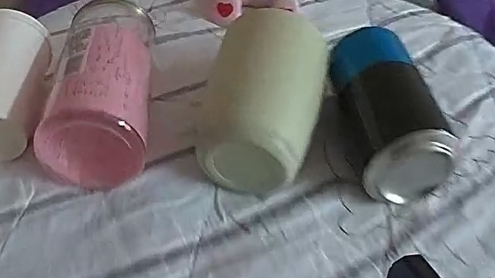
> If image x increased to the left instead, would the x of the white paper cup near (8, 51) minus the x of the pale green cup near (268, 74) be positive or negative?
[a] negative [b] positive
b
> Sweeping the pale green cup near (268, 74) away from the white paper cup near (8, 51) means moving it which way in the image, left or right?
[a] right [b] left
a
